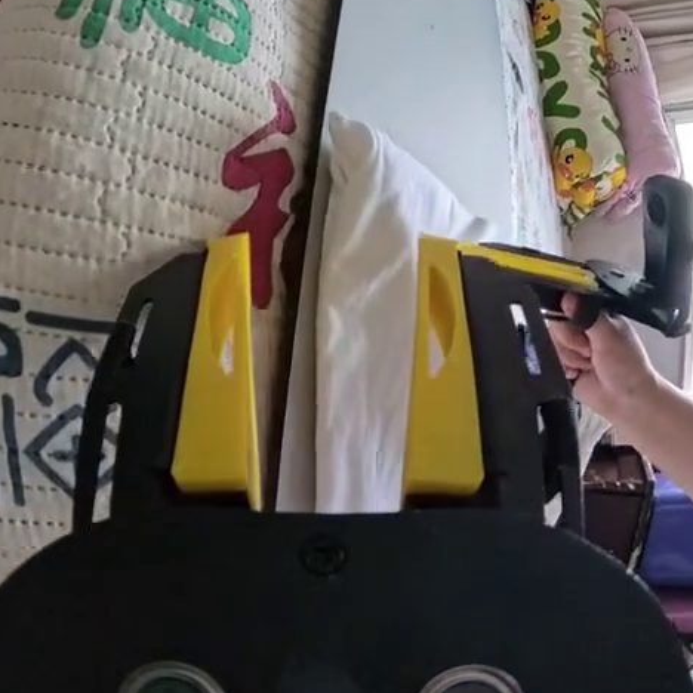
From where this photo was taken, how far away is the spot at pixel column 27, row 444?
about 16.3 centimeters
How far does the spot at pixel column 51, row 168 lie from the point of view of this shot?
about 15.1 centimeters
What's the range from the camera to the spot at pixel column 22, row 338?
about 15.7 centimeters
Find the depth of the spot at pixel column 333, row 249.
about 27.0 centimeters
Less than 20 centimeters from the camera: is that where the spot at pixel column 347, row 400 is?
no
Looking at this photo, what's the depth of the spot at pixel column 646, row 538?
about 146.5 centimeters
